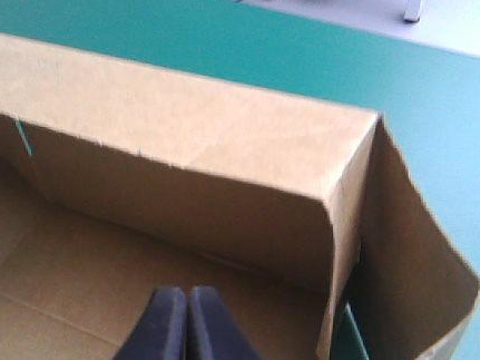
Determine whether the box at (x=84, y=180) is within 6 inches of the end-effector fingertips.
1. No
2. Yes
1. No
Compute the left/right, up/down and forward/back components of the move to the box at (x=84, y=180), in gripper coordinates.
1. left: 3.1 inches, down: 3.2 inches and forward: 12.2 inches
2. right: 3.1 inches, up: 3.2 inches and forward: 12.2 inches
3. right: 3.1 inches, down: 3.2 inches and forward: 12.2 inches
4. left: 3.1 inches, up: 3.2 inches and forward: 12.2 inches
1. left: 3.1 inches, down: 3.2 inches and forward: 12.2 inches
